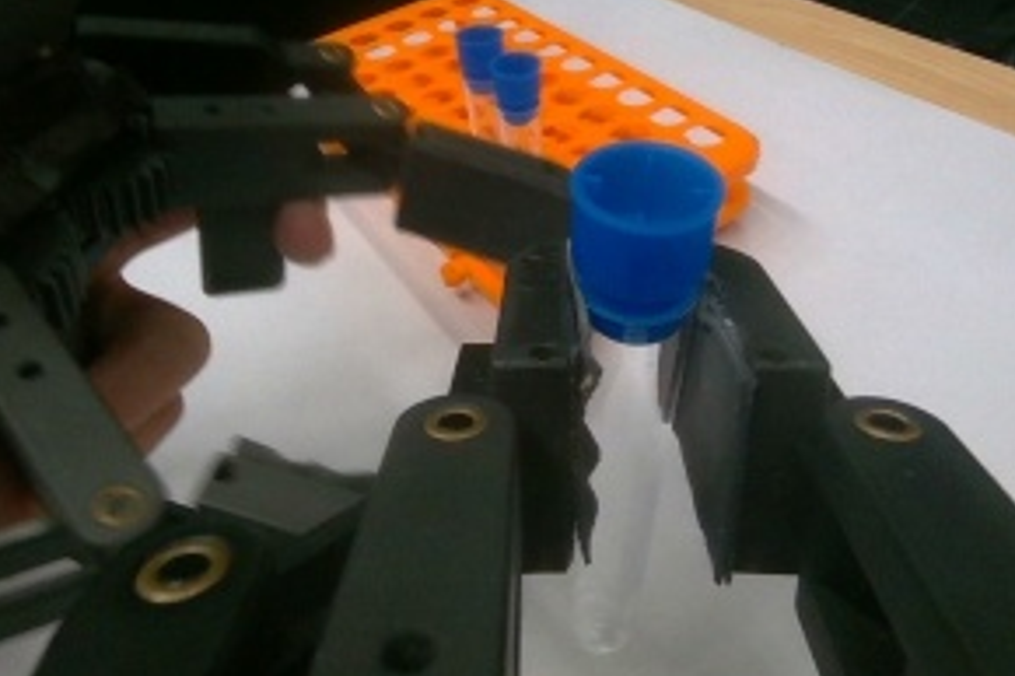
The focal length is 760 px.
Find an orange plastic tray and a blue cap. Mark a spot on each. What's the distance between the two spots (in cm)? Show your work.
Orange plastic tray: pixel (607, 103), depth: about 34.6 cm
Blue cap: pixel (649, 187), depth: about 7.4 cm
Difference in the image plane: about 6.8 cm
Depth difference = 34.6 - 7.4 = 27.2 cm
Straight-line distance = sqrt(difference in the image plane^2 + depth difference^2) = sqrt(6.8^2 + 27.2^2) = 28.0 cm
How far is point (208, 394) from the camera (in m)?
0.305
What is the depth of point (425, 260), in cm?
35.1
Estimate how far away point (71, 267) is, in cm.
12.9
